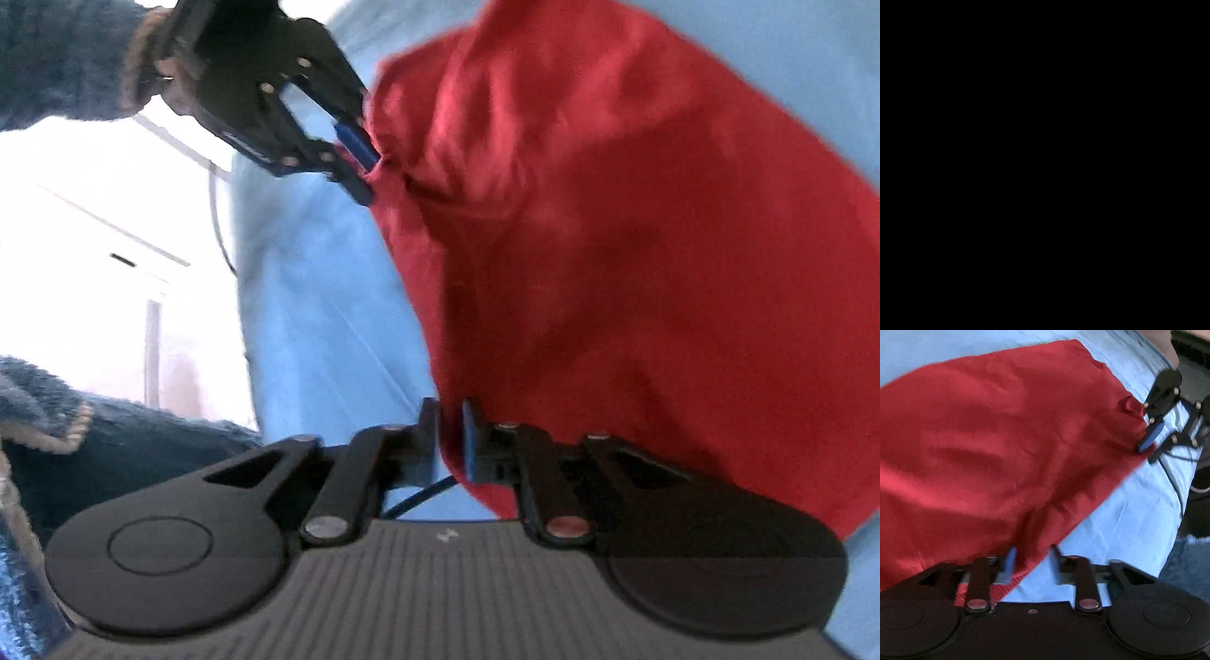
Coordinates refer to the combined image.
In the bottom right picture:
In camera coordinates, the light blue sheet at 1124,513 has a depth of 24.7 cm.
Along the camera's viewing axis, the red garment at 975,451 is 18.1 cm out.
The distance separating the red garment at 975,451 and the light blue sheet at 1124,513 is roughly 20.7 cm.
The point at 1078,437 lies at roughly 24.3 cm from the camera.
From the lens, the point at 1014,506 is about 18.9 cm away.
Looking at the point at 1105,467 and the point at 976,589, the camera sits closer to the point at 976,589.
